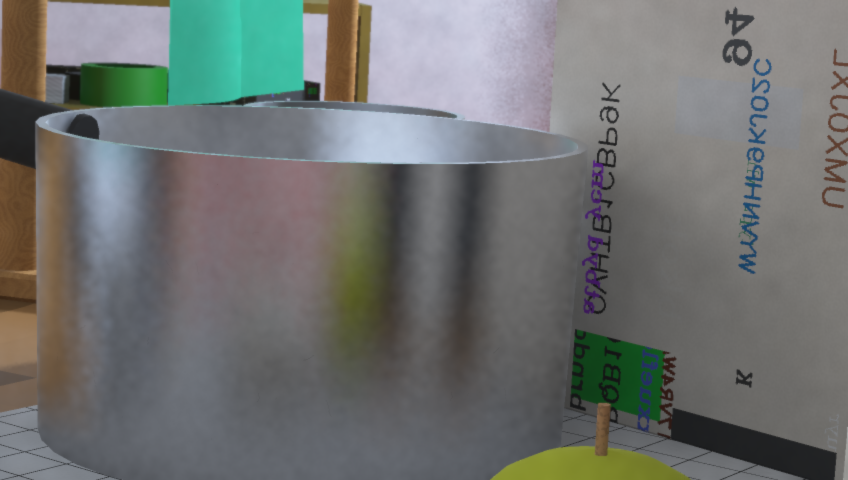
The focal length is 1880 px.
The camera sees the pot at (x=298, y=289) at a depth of 506 millimeters.
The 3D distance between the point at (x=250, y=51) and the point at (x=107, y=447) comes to 471 millimeters.
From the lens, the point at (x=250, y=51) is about 977 millimeters away.
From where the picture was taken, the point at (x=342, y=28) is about 1145 millimeters away.
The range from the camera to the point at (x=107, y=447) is 532 millimeters.
